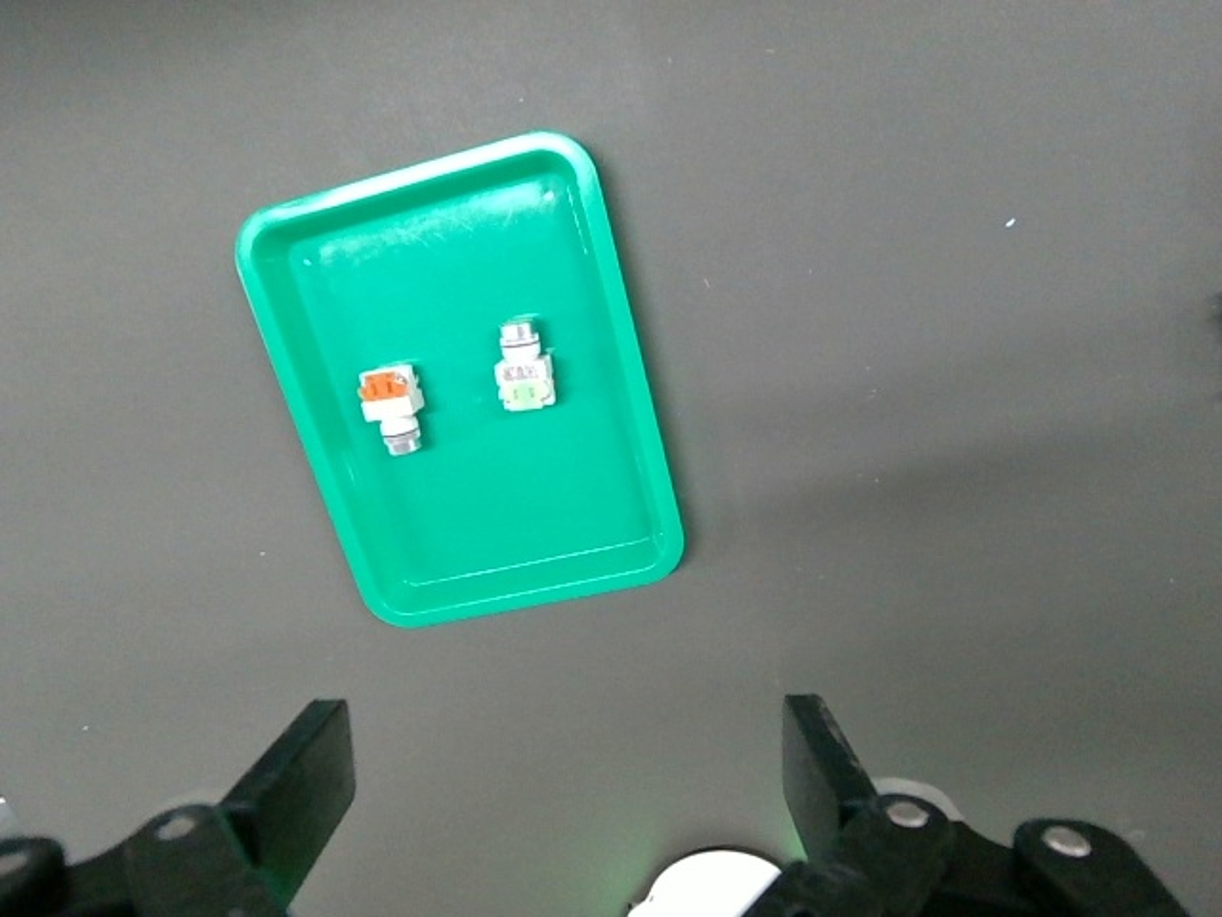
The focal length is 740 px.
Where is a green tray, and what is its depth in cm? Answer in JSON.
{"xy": [527, 507], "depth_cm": 58.7}
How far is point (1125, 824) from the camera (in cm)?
63.6
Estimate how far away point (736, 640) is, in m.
0.610
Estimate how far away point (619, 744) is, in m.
0.651
